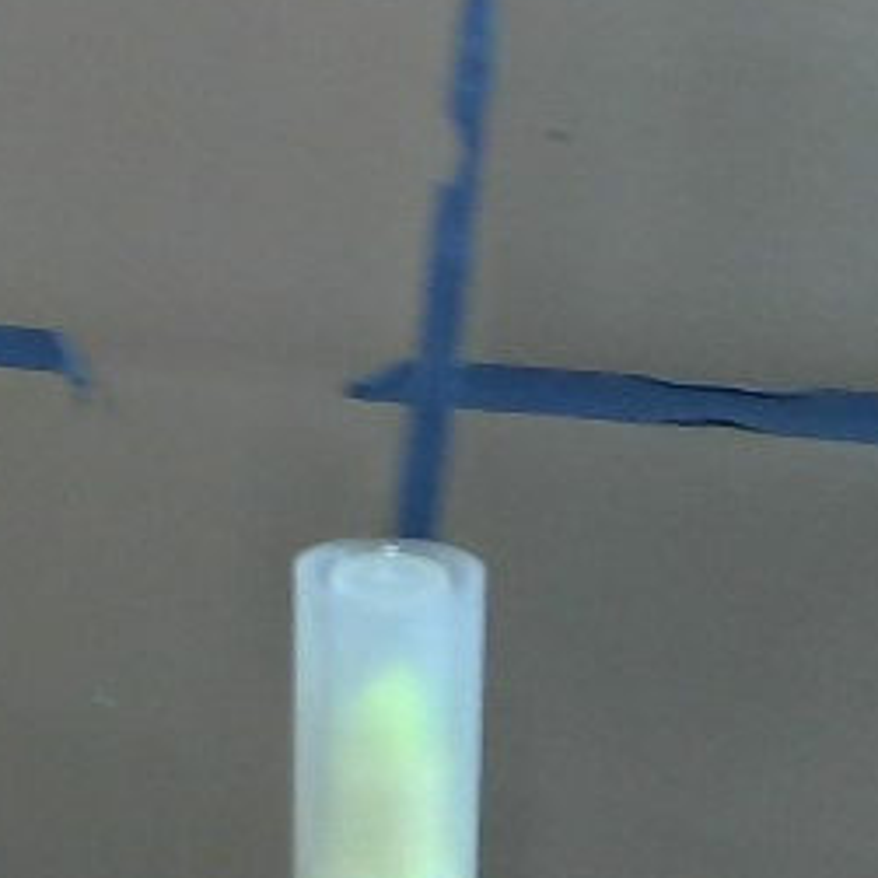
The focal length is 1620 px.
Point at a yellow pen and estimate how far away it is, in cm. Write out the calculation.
Pixel: (390, 613)
Edges: (297, 847), (475, 848)
Apparent span = sqrt((475 - 297)**2 + (848 - 847)**2) = 178 px
Real span ~ 1.5 cm
Depth = focal length * real span / apparent span = 1620 * 1.5 / 178 = 13.7 cm
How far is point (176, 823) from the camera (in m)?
0.332
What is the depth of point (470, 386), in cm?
34.1
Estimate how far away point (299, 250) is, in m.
0.366
